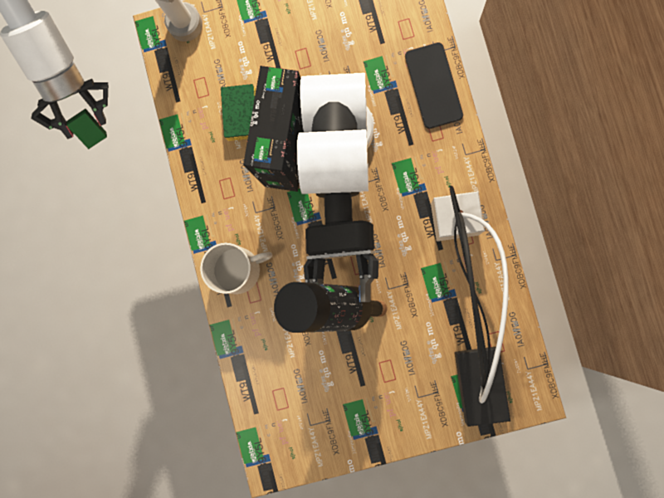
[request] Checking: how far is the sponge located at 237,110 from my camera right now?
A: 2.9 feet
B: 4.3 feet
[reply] B
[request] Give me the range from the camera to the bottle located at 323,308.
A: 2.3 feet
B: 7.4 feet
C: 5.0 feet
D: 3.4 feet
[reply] D
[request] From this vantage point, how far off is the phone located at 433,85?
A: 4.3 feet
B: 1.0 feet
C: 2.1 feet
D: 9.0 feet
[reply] A
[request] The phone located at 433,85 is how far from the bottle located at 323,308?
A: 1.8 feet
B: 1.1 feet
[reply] A
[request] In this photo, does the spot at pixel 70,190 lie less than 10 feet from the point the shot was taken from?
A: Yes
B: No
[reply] A
